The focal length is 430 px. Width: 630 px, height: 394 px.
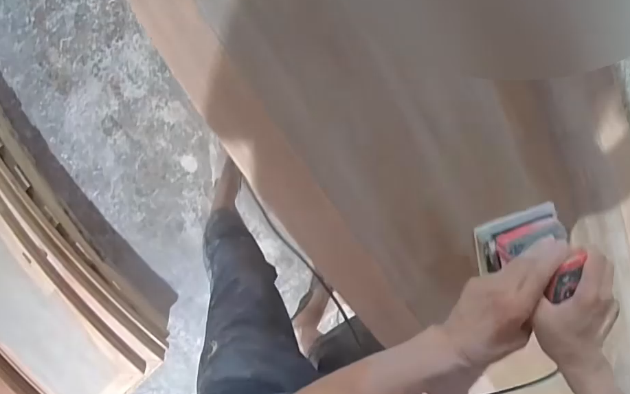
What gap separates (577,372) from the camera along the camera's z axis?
0.350 meters

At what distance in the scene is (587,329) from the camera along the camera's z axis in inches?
13.57

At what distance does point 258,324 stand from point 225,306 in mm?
64

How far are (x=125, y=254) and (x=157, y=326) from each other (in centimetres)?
21.8

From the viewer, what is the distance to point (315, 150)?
434mm

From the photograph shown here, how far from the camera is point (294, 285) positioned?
122.3 cm

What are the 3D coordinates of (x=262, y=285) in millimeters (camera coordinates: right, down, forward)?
(-86, 134, 656)

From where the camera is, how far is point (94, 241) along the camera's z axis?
3.519ft

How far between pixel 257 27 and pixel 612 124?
18.29 inches

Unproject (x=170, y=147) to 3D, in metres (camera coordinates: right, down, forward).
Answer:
(-0.394, -0.139, 1.092)

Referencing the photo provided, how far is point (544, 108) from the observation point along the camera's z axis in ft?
1.491

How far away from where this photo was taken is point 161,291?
1.164 m

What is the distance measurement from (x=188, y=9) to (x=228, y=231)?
470 millimetres

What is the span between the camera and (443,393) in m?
0.553

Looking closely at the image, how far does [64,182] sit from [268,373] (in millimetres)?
901

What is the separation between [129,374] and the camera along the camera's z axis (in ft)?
3.365

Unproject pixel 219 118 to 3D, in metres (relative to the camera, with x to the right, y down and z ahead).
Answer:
(-0.099, -0.080, 0.417)
